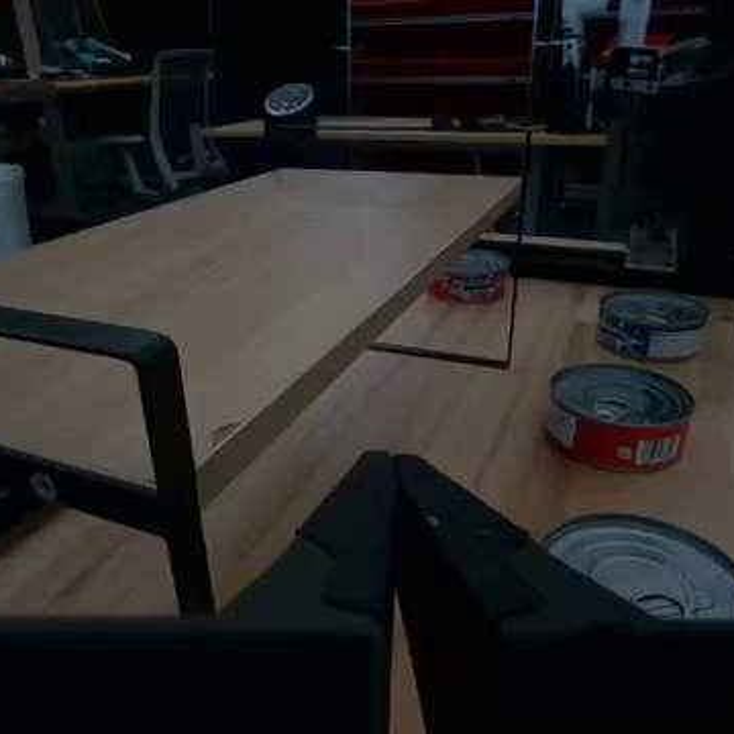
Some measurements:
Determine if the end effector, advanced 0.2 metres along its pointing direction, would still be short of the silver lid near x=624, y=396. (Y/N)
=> Y
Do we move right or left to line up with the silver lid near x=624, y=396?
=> right
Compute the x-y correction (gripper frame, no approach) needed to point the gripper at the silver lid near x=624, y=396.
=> 0.165 metres to the right, 0.098 metres down
